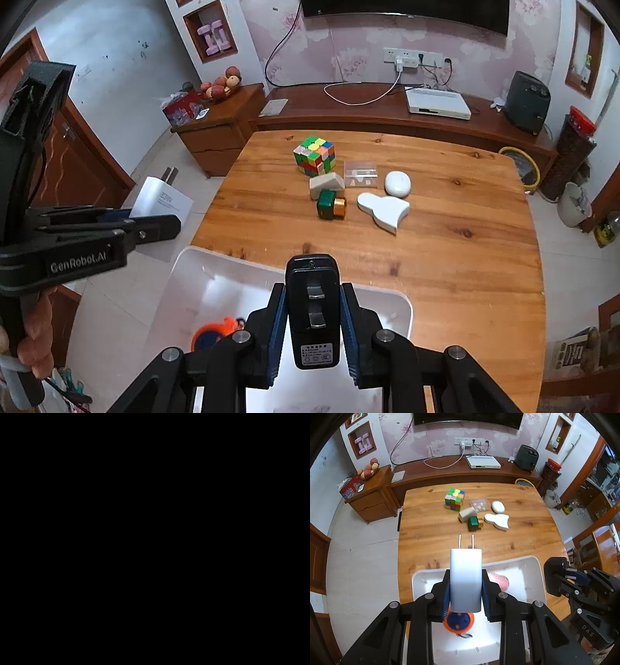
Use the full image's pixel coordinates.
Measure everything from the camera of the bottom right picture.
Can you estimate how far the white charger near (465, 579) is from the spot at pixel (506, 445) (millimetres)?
1578

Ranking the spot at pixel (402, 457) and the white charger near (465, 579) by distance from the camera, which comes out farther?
spot at pixel (402, 457)

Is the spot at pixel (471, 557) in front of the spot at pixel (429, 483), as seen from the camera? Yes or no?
yes

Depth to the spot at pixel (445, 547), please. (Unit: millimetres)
353

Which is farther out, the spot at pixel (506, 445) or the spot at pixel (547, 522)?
spot at pixel (506, 445)

